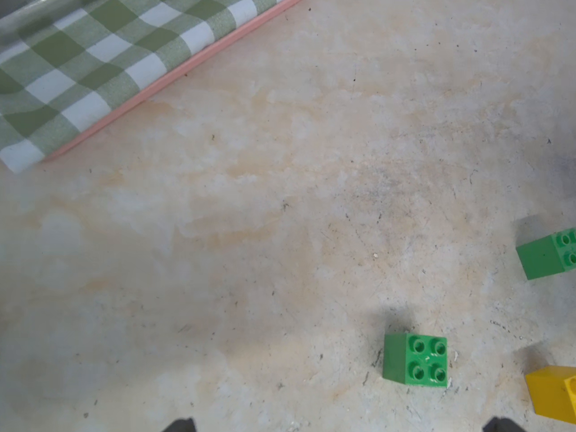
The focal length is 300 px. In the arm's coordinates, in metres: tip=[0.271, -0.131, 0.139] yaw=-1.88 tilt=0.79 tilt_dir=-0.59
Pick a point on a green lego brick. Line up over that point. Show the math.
Green lego brick: pixel (414, 354)
Where the gripper would land: (286, 383)
Gap right in the picture ≈ 0.081 m
Gap up in the picture ≈ 0.019 m
Picture right, in the arm's axes = (cos(yaw), sin(yaw)) = (cos(-1.88), sin(-1.88)) = (-0.304, -0.953)
Picture up, in the arm's axes = (-sin(yaw), cos(yaw)) = (0.953, -0.304)
Move = gap right · picture right + gap up · picture up = 0.081 · (-0.304, -0.953) + 0.019 · (0.953, -0.304) = (-0.007, -0.083) m
New position = tip + move = (0.271, -0.131) + (-0.007, -0.083) = (0.264, -0.214) m
Distance to move = √((-0.007)² + (-0.083)²) = 0.083 m
Lined up to begin with (within 0.02 m)? 0.083 ≥ 0.02, so no
